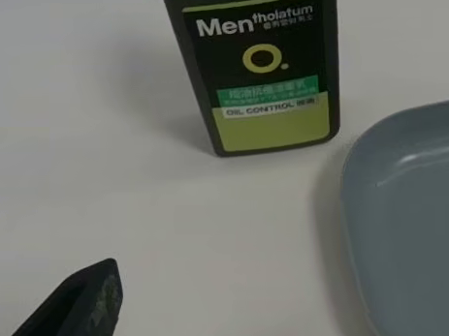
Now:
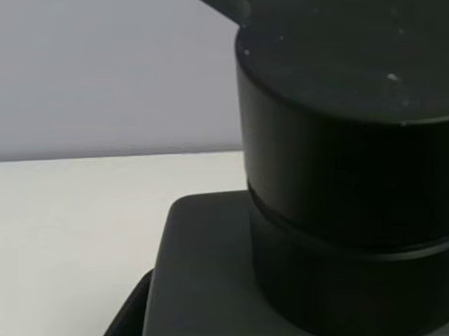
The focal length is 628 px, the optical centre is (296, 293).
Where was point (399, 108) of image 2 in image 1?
out of view
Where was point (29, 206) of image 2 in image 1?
out of view
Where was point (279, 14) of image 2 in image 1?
out of view
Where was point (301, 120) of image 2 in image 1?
out of view
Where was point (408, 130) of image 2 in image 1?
out of view
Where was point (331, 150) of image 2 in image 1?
out of view
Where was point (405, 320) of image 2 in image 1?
out of view
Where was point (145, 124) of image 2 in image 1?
out of view
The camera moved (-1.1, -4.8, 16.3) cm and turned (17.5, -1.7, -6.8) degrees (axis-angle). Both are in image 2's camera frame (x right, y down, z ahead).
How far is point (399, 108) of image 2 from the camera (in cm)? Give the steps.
Match in image 1: out of view, so can't triangulate
Depth ≈ 6.3 cm
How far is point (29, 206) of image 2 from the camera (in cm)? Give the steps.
Match in image 1: out of view, so can't triangulate
Depth ≈ 26.4 cm
